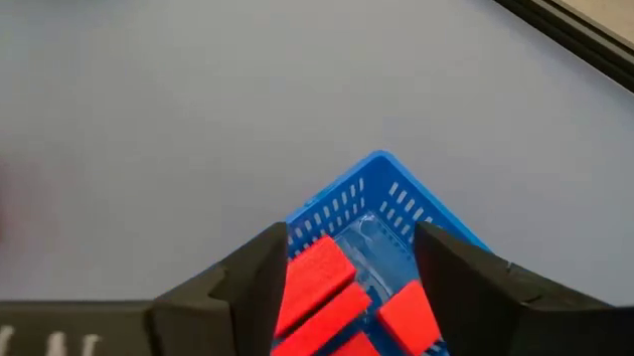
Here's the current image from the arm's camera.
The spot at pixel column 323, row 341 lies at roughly 17.3 cm from the camera.
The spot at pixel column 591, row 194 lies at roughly 22.5 cm from the camera.
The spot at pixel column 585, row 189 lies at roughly 22.6 cm from the camera.
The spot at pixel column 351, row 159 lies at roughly 24.6 cm from the camera.
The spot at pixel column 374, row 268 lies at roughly 21.1 cm from the camera.
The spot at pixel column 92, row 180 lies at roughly 25.2 cm from the camera.
